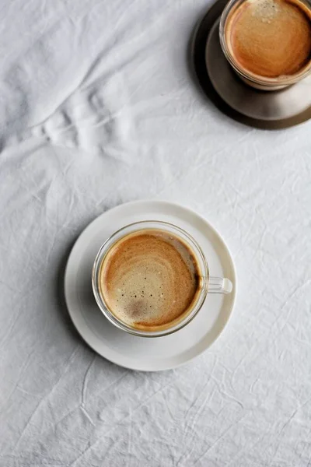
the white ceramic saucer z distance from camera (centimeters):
75.1
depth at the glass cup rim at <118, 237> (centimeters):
74.6
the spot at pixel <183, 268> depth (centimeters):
74.7
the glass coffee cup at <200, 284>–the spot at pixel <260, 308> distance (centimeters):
5.9
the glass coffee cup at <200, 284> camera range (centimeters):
74.0
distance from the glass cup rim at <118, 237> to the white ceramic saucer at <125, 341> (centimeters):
8.1
